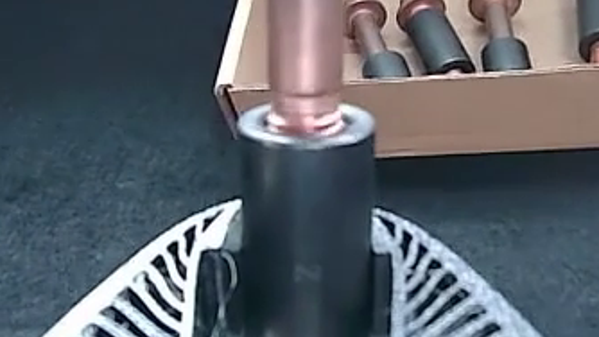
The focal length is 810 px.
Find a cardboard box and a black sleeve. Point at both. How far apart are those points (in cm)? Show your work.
Cardboard box: pixel (472, 112), depth ≈ 27.4 cm
Black sleeve: pixel (305, 246), depth ≈ 11.4 cm
Difference across the image ≈ 5.5 cm
Depth difference = 27.4 - 11.4 = 16.0 cm
Distance = √(difference across the image² + depth difference²) = √(5.5² + 16.0²) = 16.9 cm
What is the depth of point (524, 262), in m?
0.257
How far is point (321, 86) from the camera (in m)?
0.116
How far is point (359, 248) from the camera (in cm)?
11.8
